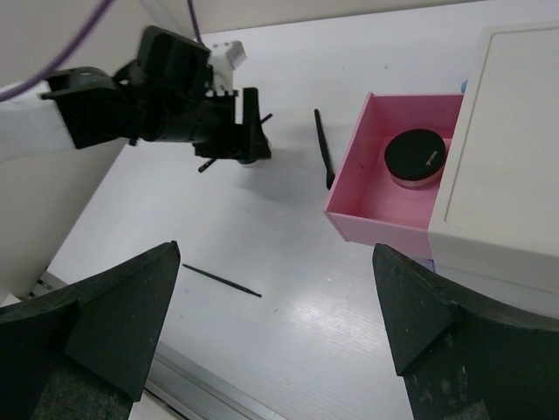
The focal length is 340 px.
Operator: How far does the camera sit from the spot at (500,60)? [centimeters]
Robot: I'd say 31.2 centimeters.
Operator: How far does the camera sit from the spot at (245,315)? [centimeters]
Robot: I'd say 48.3 centimeters.
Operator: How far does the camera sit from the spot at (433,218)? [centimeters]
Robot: I'd say 27.0 centimeters.
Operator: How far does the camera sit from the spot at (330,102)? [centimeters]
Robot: I'd say 60.1 centimeters.
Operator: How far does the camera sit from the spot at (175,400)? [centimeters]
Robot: I'd say 46.9 centimeters.
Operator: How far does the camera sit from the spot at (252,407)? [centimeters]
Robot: I'd say 42.1 centimeters.
